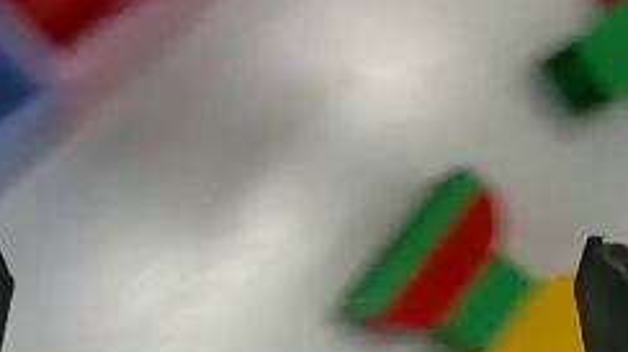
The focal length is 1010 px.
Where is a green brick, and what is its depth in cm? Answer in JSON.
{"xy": [498, 289], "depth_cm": 35.0}
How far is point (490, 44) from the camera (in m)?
0.408
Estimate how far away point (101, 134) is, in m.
0.361
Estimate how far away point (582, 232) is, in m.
0.397
